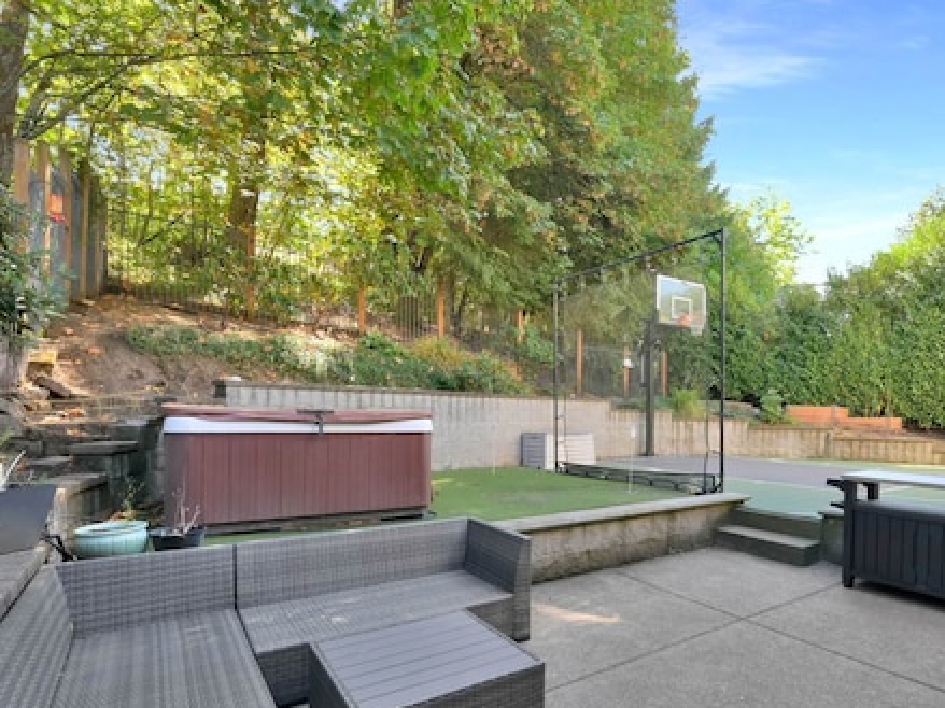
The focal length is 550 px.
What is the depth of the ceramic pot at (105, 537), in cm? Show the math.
Edges: (71, 542), (149, 535)
True size ≈ 36.9 cm
Size in pixels = sqrt((149 - 71)^2 + (542 - 535)^2) = 78 px
Depth = focal length * true size / size in pixels = 550 * 36.9 / 78 = 260.2 cm
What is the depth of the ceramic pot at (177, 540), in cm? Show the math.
Edges: (149, 539), (204, 537)
True size ≈ 27.7 cm
Size in pixels = sqrt((204 - 149)^2 + (539 - 537)^2) = 55 px
Depth = focal length * true size / size in pixels = 550 * 27.7 / 55 = 277.0 cm
